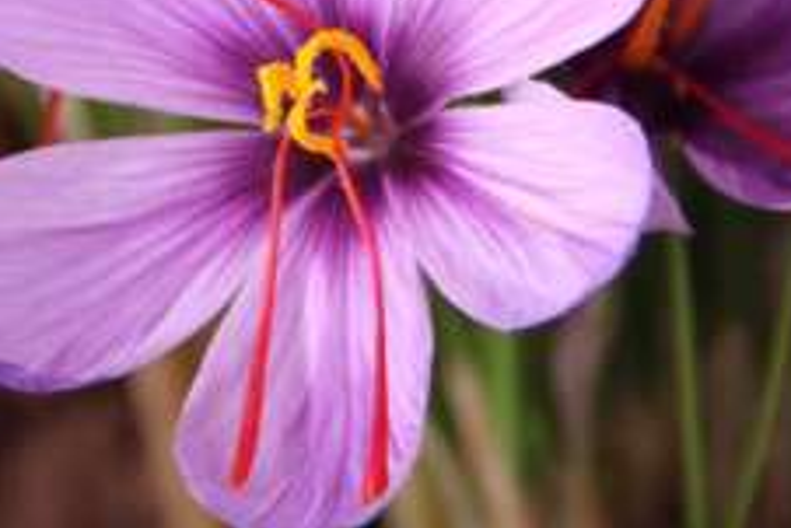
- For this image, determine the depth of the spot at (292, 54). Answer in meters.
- 0.20 meters
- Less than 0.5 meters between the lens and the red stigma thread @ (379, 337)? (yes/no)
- yes
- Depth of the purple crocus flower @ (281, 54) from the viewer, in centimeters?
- 20 centimeters
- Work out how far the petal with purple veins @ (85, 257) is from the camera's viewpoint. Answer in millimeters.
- 194 millimeters
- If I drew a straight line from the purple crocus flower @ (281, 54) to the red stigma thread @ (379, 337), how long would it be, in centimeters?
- 2 centimeters
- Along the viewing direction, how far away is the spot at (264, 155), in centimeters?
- 20 centimeters
